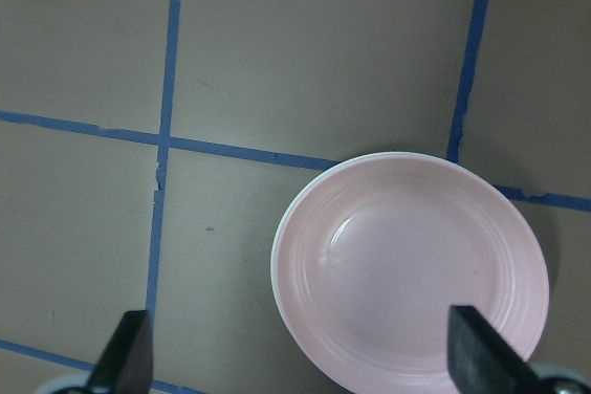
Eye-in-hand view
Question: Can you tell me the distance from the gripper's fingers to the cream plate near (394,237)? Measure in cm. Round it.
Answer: 26cm

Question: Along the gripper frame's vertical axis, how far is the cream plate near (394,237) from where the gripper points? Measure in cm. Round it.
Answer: down by 4cm

